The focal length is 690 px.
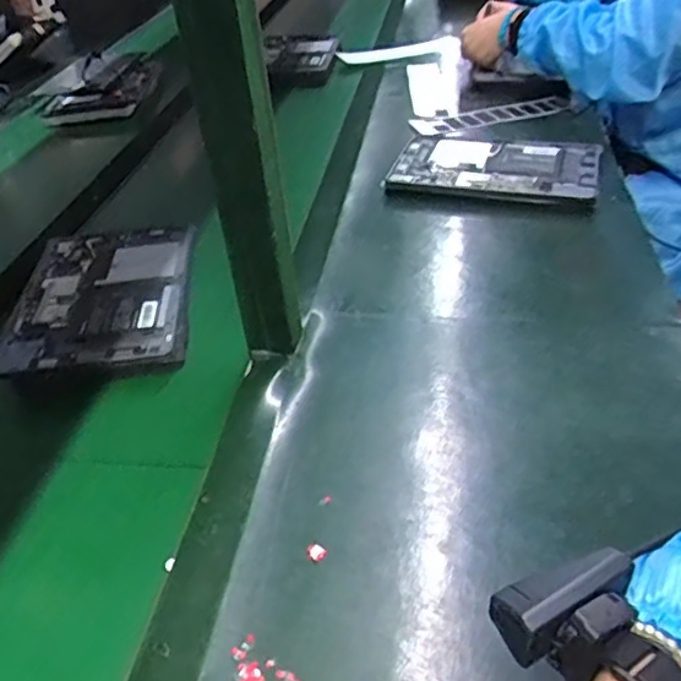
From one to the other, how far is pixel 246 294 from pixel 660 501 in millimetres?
354

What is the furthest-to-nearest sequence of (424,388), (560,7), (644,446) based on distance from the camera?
(560,7)
(424,388)
(644,446)

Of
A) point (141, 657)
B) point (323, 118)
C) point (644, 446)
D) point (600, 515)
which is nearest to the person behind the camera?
point (141, 657)

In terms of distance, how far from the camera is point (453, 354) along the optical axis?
23.85 inches

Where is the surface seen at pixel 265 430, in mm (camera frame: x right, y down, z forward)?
(-60, 72, 550)

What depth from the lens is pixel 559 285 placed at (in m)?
0.683

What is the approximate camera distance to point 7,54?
1.422 m

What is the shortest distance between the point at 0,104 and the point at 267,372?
3.500 feet

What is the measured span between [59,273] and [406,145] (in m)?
0.507

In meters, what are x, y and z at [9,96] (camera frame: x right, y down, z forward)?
(-0.651, -0.480, 1.348)

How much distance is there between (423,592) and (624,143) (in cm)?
89.7

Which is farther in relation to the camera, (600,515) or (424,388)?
(424,388)

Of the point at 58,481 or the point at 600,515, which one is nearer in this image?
the point at 600,515

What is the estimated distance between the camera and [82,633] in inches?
16.78

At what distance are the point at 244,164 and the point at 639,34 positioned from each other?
2.248ft

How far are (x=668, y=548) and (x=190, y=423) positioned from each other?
1.192 ft

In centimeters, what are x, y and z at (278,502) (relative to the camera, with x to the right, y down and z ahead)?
(-4.5, 11.7, 49.5)

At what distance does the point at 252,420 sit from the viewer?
55.8cm

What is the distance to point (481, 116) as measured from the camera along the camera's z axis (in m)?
1.069

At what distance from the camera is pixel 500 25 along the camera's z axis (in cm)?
112.5

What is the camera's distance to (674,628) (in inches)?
12.35

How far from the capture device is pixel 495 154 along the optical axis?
0.914 meters

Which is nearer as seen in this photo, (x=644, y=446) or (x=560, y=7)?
(x=644, y=446)
